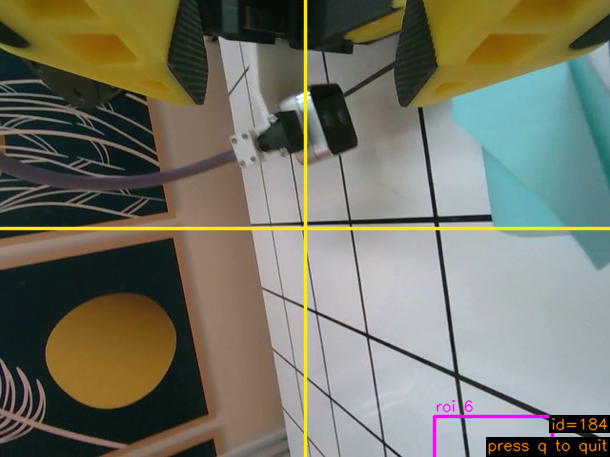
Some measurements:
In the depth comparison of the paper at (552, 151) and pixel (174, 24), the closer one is pixel (174, 24).
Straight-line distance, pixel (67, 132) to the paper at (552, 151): 24 in.
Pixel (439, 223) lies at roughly 9 in from the camera.
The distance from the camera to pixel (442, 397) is 10 in.
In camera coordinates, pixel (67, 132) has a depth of 22 in.
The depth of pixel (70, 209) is 22 in.
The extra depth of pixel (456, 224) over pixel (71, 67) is 6 in.
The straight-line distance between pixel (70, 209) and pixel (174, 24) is 23 in.
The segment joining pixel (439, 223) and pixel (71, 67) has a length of 8 in.
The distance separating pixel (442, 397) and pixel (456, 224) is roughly 5 in.
